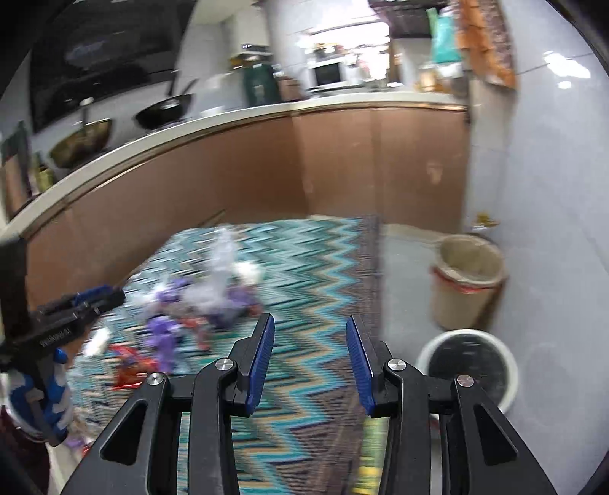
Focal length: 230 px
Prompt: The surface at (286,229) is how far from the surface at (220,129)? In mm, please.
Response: 586

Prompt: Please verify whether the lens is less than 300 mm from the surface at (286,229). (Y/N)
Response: N

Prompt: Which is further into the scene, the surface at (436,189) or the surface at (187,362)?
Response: surface at (436,189)

